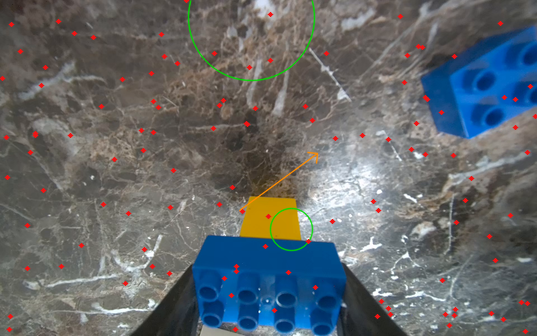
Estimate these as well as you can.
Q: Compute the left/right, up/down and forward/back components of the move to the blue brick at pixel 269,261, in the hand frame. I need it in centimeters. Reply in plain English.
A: 0.1 cm to the right, 1.8 cm up and 0.7 cm back, gripper frame.
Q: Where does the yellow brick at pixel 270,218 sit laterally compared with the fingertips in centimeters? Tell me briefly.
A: Looks like 0.2 cm to the right.
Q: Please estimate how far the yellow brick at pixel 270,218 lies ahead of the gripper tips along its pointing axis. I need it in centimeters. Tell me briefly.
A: 2.3 cm forward.
